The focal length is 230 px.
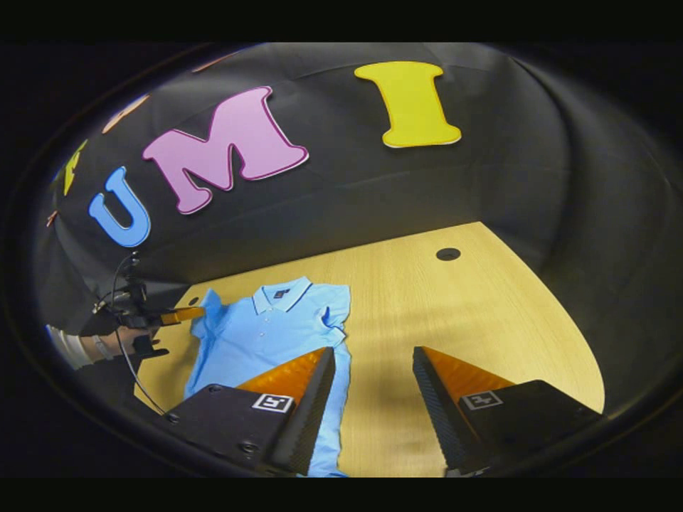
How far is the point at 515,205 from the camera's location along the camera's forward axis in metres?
0.473

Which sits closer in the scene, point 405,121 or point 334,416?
point 334,416

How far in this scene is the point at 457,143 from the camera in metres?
0.381

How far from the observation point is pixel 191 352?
1.577ft

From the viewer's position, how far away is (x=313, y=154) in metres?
0.423

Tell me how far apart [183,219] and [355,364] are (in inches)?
23.10

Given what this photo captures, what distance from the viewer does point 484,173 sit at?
1.396 ft

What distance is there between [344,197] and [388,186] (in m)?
0.102

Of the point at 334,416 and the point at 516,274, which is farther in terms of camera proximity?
the point at 516,274

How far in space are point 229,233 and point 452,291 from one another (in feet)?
1.883

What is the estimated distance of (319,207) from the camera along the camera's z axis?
527 millimetres

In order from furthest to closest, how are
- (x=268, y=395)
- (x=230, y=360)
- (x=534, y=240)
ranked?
(x=534, y=240)
(x=230, y=360)
(x=268, y=395)

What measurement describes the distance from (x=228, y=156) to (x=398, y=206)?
418mm

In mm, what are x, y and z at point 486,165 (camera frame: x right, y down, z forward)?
(327, -245, 408)

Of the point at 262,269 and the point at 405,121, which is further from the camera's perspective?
the point at 262,269

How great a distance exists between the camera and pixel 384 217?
1.806 feet

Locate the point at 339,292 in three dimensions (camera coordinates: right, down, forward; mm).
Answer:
(-5, 90, 487)

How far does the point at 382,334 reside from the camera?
0.354 metres

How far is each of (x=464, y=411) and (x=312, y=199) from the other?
51.2 cm

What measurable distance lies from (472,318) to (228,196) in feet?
1.919

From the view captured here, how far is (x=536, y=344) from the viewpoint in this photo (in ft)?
0.694

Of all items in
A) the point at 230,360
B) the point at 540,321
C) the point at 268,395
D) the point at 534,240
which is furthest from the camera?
the point at 534,240

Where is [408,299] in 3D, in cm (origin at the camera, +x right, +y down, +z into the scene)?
(12.3, 9.3, 40.3)
